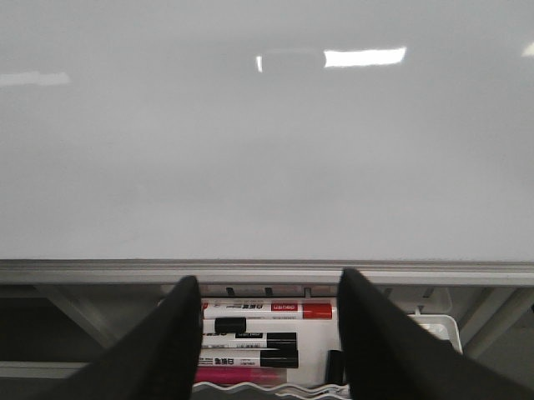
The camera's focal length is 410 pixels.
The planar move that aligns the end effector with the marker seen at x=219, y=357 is 48 millimeters to the left and 230 millimeters down.
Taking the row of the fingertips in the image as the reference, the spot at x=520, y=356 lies below it.
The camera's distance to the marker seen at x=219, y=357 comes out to 412 millimeters.
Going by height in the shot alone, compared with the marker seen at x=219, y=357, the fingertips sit higher.
